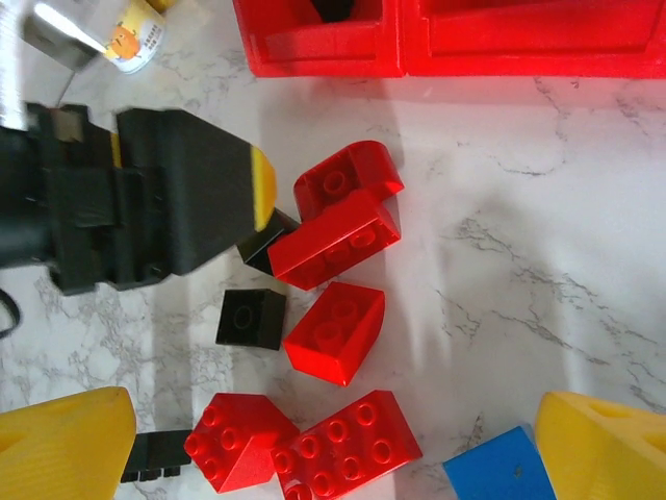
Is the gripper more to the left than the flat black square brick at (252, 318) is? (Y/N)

N

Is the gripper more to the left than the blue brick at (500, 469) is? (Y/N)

Y

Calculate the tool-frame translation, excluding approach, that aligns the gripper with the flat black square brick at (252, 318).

left: 4.6cm and down: 5.5cm

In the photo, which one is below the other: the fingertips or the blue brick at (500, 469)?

the blue brick at (500, 469)

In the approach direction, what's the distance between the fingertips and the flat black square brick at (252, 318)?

12.0cm

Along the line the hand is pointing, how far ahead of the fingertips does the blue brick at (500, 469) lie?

2.6cm

